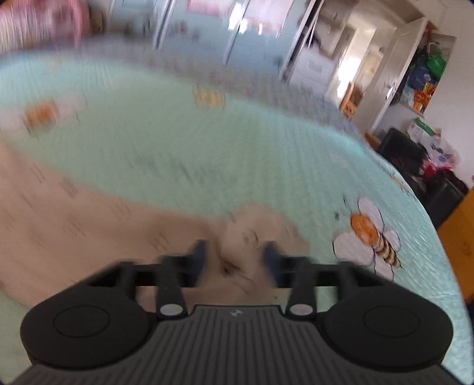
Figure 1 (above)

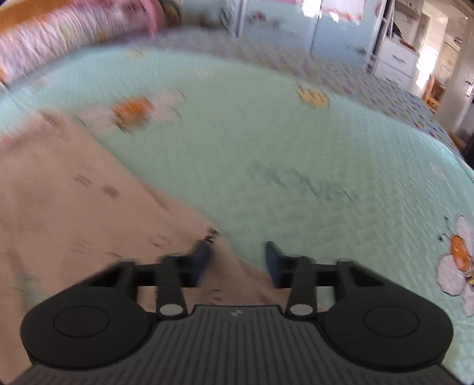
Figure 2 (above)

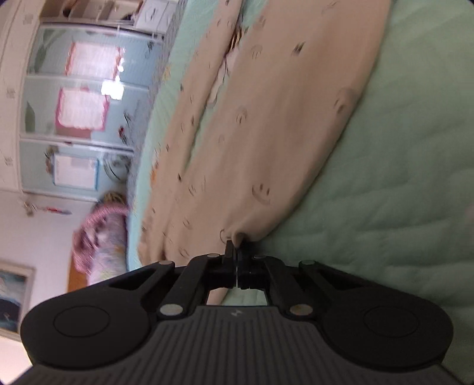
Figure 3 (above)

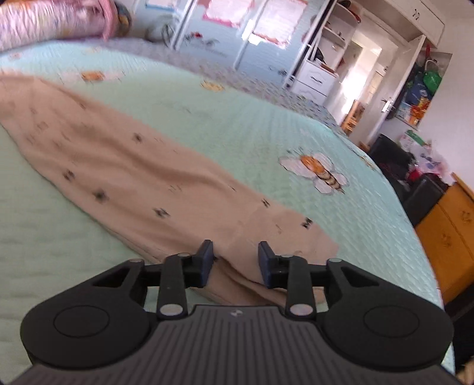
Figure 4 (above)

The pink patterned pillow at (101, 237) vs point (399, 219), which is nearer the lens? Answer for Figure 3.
point (399, 219)
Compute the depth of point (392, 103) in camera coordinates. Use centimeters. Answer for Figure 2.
58.8
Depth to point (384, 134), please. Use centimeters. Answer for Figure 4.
201.2
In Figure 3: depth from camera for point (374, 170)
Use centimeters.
9.8
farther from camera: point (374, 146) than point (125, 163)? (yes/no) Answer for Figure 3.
no
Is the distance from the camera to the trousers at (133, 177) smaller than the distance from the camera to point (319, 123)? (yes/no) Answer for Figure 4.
yes
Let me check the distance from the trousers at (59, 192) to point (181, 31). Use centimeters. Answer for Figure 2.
142.4
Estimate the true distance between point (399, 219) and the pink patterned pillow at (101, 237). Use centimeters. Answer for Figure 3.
148.5
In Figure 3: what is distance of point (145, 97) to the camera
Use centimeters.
207.1
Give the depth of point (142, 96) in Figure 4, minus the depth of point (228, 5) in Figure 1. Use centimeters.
-109.2
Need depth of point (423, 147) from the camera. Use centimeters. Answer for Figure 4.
133.9
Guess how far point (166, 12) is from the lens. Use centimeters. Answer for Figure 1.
149.9
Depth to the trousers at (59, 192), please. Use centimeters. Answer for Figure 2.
15.7
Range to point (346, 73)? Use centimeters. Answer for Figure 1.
312.0
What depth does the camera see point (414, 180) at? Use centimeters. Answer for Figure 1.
108.9
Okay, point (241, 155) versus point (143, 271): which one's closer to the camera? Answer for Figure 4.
point (143, 271)
